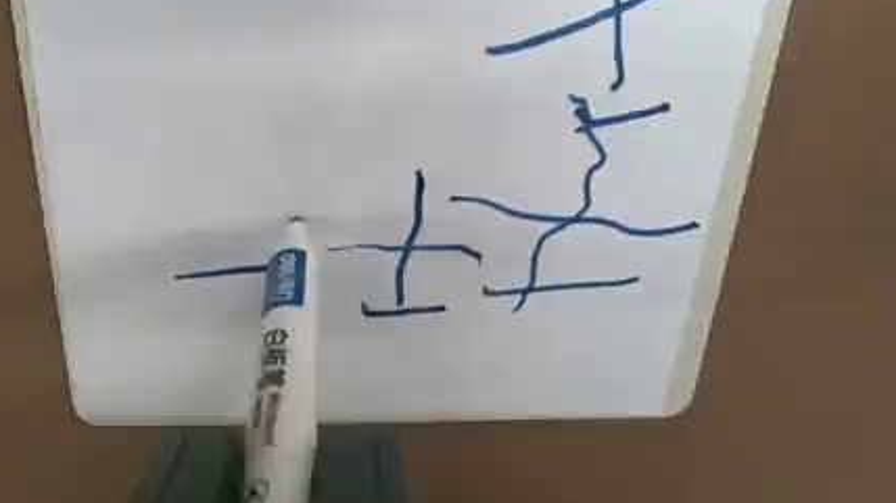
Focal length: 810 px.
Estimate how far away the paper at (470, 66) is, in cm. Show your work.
Actual span ~ 21.9 cm
Edge pixels: (24, 66), (771, 66)
Apparent span = 771 - 24 = 747 px
Depth = focal length * actual span / apparent span = 810 * 21.9 / 747 = 23.7 cm
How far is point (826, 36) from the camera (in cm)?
23.5
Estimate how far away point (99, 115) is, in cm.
23.8
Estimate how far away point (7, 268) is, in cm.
26.1
